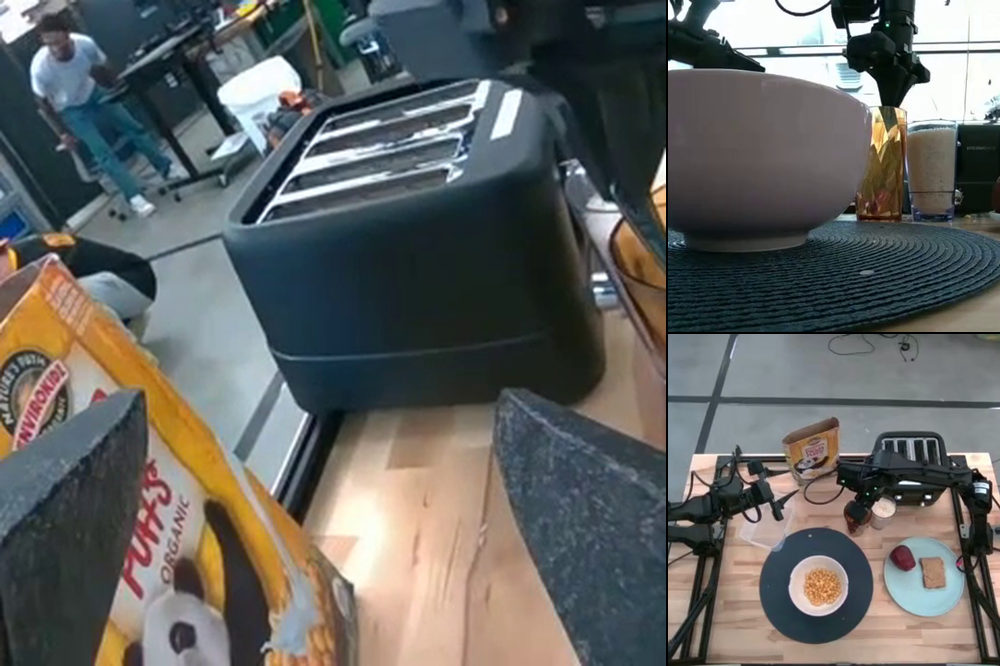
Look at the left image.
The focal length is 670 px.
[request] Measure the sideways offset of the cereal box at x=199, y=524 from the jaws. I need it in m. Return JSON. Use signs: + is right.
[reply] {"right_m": -0.039}
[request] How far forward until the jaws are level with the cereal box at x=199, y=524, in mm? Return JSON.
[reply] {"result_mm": 152}
